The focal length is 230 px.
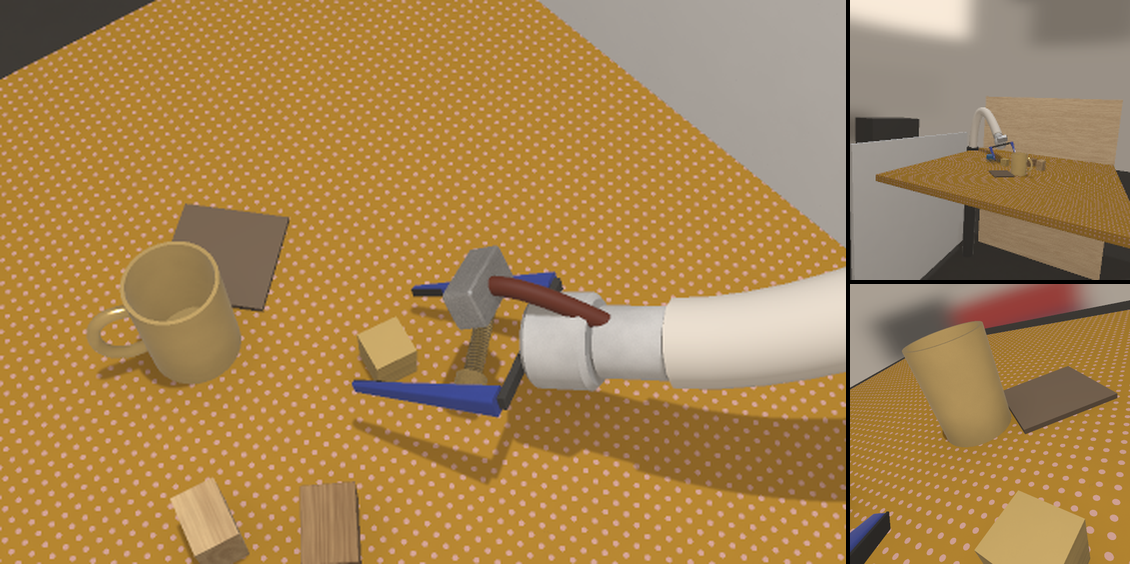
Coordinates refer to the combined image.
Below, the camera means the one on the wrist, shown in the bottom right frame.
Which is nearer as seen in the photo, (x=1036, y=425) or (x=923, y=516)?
(x=923, y=516)

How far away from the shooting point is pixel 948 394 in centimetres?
19.0

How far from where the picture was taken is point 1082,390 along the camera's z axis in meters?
0.231

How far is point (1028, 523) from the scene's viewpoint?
0.331ft

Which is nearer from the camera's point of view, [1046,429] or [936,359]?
[936,359]

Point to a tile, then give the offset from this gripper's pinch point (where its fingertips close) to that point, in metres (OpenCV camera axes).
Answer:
[1055, 398], offset (0.055, -0.066, 0.144)

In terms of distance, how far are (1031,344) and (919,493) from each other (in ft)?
1.111

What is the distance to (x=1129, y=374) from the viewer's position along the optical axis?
239 mm

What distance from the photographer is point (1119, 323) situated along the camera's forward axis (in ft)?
1.238

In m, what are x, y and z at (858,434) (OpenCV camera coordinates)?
(-0.180, 0.015, 0.324)

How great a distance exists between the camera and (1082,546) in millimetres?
99

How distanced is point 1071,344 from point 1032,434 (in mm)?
229

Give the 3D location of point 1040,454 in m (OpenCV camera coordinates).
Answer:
(0.041, 0.025, 0.183)

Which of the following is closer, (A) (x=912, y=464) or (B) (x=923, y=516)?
(B) (x=923, y=516)

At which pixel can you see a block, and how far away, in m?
[1035,535], 0.096 m

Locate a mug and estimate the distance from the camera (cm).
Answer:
(961, 383), 18.6 cm

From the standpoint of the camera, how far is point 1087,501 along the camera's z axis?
13.8 centimetres

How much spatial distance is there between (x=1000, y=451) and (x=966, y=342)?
95 millimetres

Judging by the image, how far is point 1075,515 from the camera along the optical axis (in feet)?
0.318

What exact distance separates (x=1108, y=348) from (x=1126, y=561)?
280 mm
